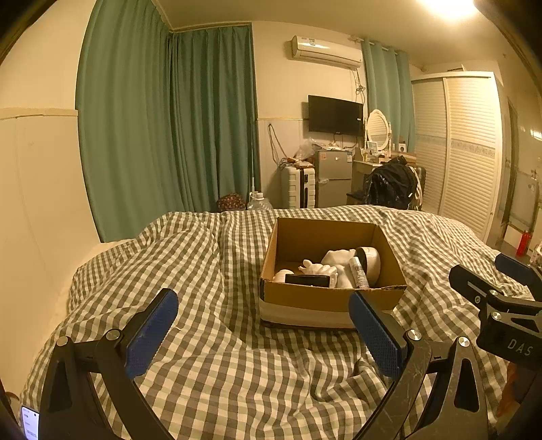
[request] What's farther from the viewpoint: the spot at [388, 247] or the checked duvet at pixel [210, 366]?
[reply] spot at [388, 247]
[request] Is the distance from the camera to the spot at [412, 287] greater than the distance to the spot at [154, 89]?
[reply] No.
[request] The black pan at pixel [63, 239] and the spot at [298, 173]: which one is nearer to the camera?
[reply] Not in frame.
